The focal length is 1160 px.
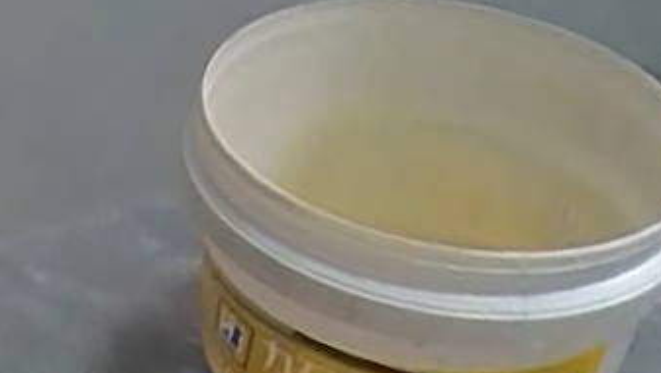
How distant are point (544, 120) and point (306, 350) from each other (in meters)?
0.240

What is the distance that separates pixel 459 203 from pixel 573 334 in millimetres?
164

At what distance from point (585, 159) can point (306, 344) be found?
9.75 inches

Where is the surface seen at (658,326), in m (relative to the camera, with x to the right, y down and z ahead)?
(0.232, 0.100, 0.830)

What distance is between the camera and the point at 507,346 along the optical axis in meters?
0.528

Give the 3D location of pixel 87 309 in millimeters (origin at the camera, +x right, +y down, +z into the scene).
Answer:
(-171, 86, 811)

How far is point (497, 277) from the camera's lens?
1.653 ft

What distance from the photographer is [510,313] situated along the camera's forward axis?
512 mm

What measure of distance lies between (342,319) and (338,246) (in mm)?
33

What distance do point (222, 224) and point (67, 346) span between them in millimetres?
254

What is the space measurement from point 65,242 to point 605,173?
40.2cm

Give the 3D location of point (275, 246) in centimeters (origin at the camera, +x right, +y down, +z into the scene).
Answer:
(-2.5, 2.7, 52.8)

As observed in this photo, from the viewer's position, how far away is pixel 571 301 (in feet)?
1.707

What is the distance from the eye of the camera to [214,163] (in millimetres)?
559

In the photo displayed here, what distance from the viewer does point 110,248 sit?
880mm

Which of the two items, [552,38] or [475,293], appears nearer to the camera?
[475,293]

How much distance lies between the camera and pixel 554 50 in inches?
26.29

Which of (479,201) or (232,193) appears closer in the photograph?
(232,193)

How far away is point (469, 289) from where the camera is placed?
0.506 metres

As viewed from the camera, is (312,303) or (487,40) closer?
(312,303)

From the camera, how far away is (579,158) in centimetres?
71.8
